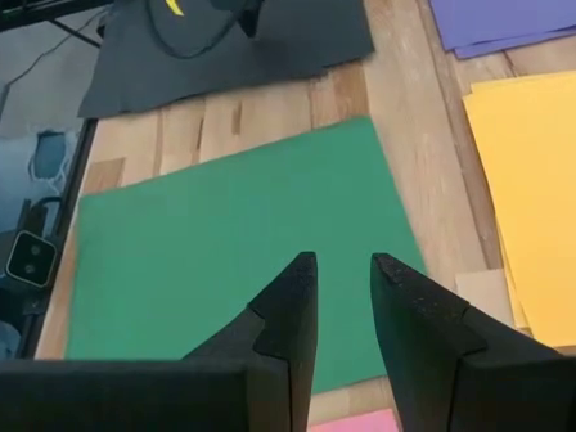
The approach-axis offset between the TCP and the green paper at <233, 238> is 24.6 cm.
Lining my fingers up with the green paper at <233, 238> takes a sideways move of 8.0 cm left.
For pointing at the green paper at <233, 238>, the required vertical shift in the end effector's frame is down.
